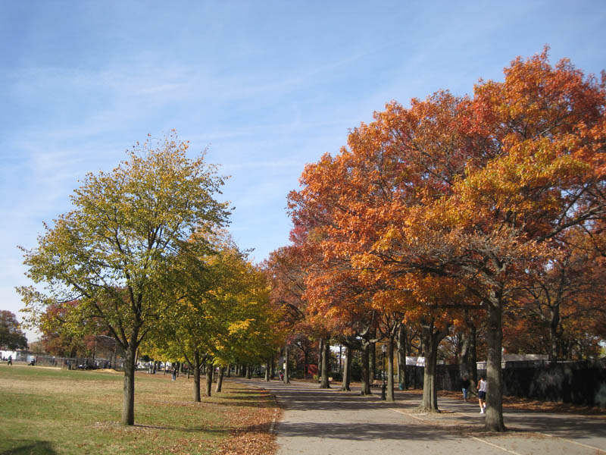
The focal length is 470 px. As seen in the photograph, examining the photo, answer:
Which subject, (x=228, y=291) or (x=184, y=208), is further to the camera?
(x=228, y=291)

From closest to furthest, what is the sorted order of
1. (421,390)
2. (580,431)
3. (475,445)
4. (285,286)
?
(475,445) → (580,431) → (285,286) → (421,390)

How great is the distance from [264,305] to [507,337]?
90.2 feet

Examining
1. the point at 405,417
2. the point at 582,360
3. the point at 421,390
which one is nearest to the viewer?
the point at 405,417

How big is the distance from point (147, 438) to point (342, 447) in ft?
16.2

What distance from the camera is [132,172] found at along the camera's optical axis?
14.8 m

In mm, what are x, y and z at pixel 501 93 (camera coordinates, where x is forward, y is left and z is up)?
(14055, -5921, 3981)

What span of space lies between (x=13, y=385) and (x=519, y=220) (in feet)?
86.3

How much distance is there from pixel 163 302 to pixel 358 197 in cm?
706

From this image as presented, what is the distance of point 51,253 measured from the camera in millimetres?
13219

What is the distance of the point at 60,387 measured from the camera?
27.3 m

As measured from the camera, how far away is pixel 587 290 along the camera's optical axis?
88.6 feet

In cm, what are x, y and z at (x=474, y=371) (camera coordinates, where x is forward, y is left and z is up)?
(3394, -1234, -1032)

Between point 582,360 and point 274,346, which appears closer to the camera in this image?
point 582,360

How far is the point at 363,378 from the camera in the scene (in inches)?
1385

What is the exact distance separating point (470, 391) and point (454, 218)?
2639 cm

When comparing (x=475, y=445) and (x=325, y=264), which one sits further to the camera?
(x=325, y=264)

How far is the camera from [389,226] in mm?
12805

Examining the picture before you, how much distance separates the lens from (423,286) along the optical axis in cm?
1405

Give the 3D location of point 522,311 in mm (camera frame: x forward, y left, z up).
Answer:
(29562, -13734, -5242)

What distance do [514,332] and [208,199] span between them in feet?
120

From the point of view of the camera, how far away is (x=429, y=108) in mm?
15703

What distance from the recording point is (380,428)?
1587cm
